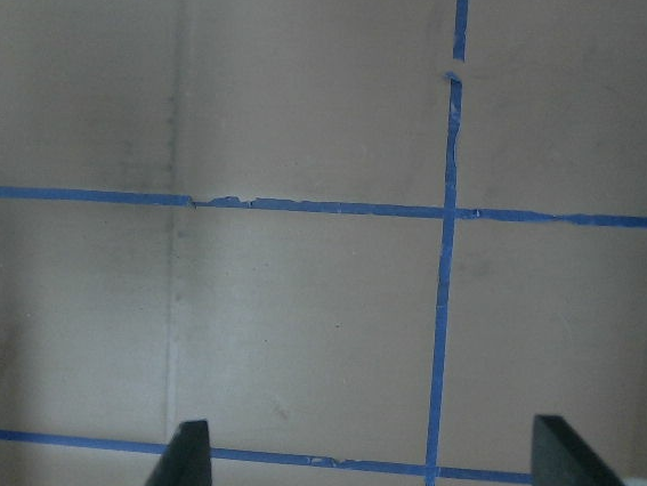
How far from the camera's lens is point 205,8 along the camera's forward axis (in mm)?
473

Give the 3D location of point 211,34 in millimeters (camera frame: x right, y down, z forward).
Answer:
(-101, -188, 474)

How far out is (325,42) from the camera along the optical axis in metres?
0.47

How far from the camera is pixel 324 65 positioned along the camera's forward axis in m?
0.47

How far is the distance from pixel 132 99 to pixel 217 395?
0.940 feet

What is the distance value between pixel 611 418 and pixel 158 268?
0.43m

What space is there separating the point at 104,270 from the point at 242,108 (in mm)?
201

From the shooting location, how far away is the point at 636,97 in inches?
17.54

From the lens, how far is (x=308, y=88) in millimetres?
470

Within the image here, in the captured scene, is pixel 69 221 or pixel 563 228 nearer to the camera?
pixel 563 228

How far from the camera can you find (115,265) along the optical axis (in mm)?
501

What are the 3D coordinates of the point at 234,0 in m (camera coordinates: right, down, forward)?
(-0.080, -0.217, 0.470)

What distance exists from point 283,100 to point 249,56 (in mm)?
50

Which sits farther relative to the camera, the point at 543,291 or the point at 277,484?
the point at 277,484

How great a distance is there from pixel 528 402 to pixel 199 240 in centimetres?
33.6

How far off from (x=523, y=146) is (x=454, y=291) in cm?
14.1

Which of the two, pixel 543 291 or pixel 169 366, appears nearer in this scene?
pixel 543 291

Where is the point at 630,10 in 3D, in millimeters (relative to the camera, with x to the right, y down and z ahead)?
(261, -198, 440)

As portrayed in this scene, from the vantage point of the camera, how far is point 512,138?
458 millimetres

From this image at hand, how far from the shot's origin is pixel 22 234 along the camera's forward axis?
507 mm

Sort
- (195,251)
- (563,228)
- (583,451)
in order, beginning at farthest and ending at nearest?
(195,251), (563,228), (583,451)

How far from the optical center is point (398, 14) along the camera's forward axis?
1.502ft

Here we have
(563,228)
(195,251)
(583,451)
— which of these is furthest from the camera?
(195,251)
